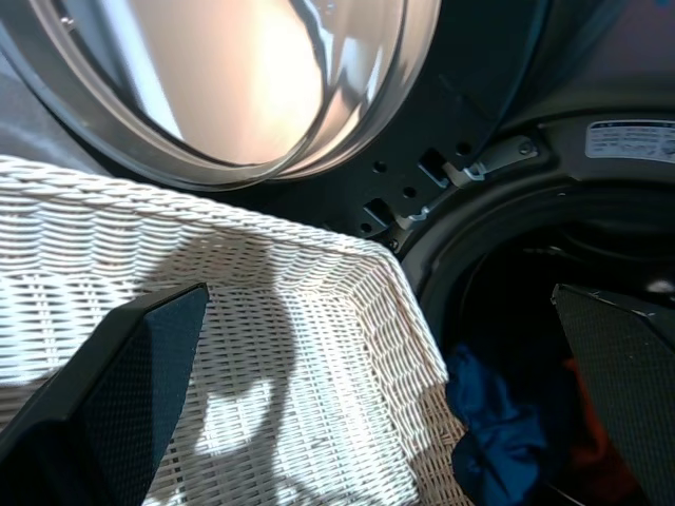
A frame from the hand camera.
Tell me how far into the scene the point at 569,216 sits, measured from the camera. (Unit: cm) 30.2 centimetres
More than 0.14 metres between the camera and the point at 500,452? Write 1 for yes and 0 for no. 1
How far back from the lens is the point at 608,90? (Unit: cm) 26.1 centimetres
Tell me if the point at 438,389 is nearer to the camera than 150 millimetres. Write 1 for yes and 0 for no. 0
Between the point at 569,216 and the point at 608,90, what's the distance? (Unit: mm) 88 millimetres
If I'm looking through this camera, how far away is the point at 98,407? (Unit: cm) 6.4 centimetres
